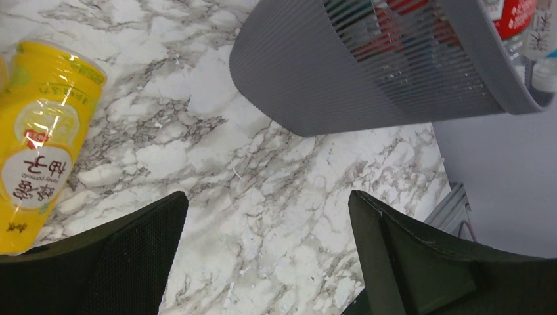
Question: Measured horizontally, which side edge of the photo is a shorter distance from the yellow bottle at pixel (49, 98): left or right?
Answer: left

Question: After turning this image 90 degrees to the left, is the white label at pixel (35, 170) in the bottom or top half?
Answer: bottom

Question: Would a rule saying the gripper must be to the right of the white label at pixel (35, 170), in the camera's view, be satisfied?
Answer: yes

Question: Seen from the camera, to align the gripper with the yellow bottle at pixel (49, 98), should I move the yellow bottle at pixel (49, 98) left or right?
Answer: right

